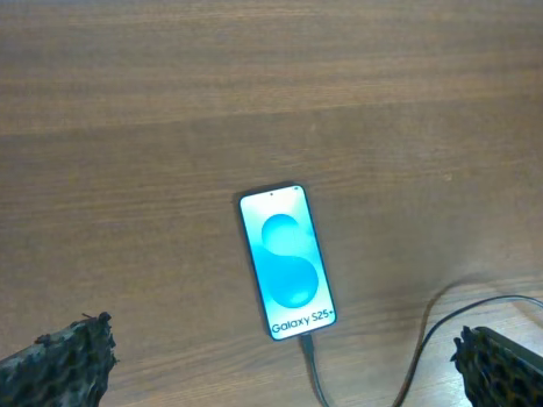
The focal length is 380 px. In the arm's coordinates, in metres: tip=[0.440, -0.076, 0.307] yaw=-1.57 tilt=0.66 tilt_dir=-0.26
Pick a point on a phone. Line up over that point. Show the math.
Phone: at (274, 209)
Going straight down, the gripper lands at: (232, 294)
Error right in the image ≈ 0.043 m
Error up in the image ≈ 0.091 m
Image right, in the arm's axes = (cos(yaw), sin(yaw)) = (cos(-1.57), sin(-1.57)) = (0.001, -1.000)
Image up, in the arm's axes = (-sin(yaw), cos(yaw)) = (1.000, 0.001)
Move = error right × image right + error up × image up = 0.043 × (0.001, -1.000) + 0.091 × (1.000, 0.001) = (0.091, -0.043) m
New position = tip + move = (0.440, -0.076) + (0.091, -0.043) = (0.531, -0.119) m
Length of the move = √(0.091² + (-0.043)²) = 0.101 m
Already lined up (within 0.02 m)? 0.101 ≥ 0.02, so no
